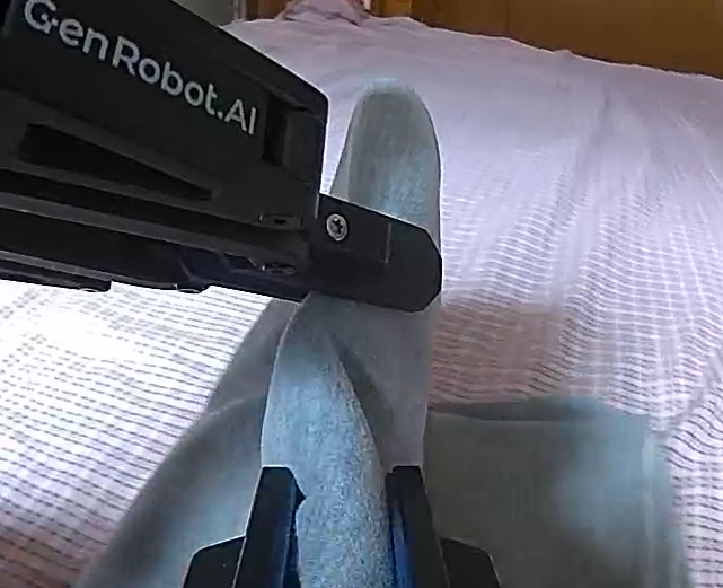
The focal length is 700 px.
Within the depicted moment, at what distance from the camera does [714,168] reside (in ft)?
2.330

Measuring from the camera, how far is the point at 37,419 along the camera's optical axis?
0.931 ft

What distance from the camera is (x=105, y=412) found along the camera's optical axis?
0.291 metres

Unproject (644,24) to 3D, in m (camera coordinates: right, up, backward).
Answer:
(1.307, 1.244, -2.862)

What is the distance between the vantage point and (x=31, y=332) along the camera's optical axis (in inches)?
13.65

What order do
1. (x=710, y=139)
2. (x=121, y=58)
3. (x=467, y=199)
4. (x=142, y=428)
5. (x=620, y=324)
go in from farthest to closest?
(x=710, y=139)
(x=467, y=199)
(x=620, y=324)
(x=142, y=428)
(x=121, y=58)

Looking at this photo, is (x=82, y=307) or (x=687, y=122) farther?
(x=687, y=122)

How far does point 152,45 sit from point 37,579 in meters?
0.193

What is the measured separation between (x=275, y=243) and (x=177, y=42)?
38 millimetres

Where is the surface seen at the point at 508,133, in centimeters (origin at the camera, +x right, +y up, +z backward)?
(16.5, 18.0, -75.9)

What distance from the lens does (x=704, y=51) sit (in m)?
2.806

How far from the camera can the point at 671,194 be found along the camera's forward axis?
2.013 ft

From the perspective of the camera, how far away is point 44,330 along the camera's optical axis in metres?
0.350

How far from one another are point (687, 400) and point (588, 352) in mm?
61

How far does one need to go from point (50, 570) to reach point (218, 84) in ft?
0.615

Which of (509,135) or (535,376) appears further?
(509,135)

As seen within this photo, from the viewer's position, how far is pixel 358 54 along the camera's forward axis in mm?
1170

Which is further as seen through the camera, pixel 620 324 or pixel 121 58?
pixel 620 324

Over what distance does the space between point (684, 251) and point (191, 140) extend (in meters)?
0.485

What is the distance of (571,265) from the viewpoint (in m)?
0.461

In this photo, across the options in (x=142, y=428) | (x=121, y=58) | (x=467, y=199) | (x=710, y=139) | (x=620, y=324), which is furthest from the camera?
(x=710, y=139)

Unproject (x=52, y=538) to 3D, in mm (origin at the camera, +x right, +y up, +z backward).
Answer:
(-110, -87, -222)

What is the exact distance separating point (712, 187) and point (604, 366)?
1.307 feet
